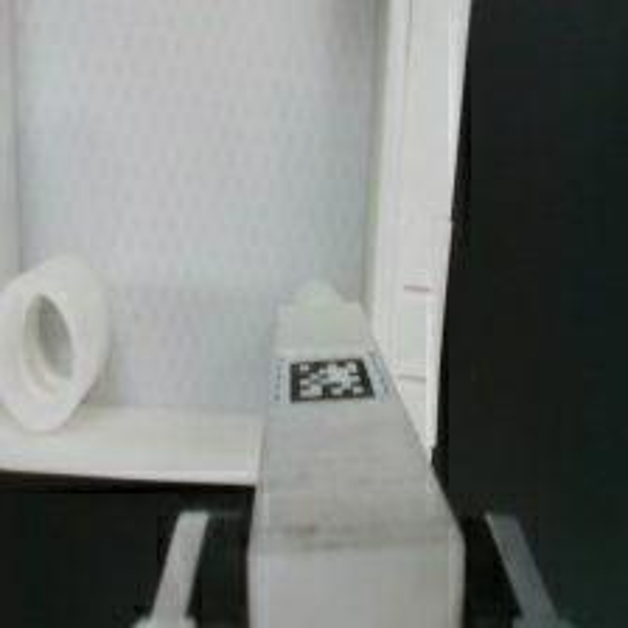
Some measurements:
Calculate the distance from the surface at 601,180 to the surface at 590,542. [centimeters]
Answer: Looks like 9.7 centimeters.
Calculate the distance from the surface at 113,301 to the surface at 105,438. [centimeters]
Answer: Looks like 3.3 centimeters.
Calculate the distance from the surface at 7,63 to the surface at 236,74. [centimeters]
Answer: Looks like 8.6 centimeters.
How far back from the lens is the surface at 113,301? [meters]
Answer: The depth is 0.184 meters.
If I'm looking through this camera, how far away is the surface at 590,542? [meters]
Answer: The surface at 590,542 sits about 0.214 meters away.
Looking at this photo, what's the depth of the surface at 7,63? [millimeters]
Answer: Somewhere near 168 millimeters.
